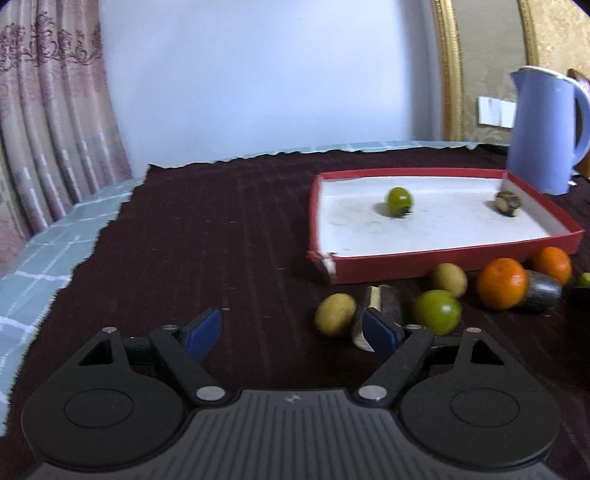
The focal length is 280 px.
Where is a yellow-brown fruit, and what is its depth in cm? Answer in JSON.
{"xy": [335, 315], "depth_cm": 17.7}
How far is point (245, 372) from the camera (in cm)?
16.8
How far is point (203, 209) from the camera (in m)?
0.400
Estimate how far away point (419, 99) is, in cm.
75.8
